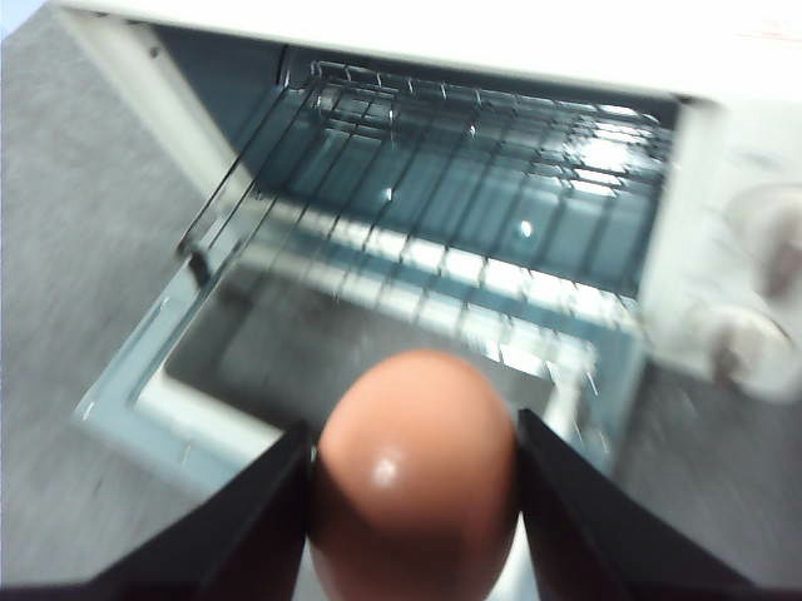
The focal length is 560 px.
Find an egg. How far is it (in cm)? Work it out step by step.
Location: (414, 516)
Edges: (313, 475), (515, 475)
Span in the image = 515 − 313 = 202 px
Real span ≈ 3.8 cm
Distance = focal length × real span ÷ span in the image = 560 × 3.8 ÷ 202 = 10.5 cm
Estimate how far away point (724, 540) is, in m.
0.27
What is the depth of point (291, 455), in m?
0.10
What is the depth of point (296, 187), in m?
0.42
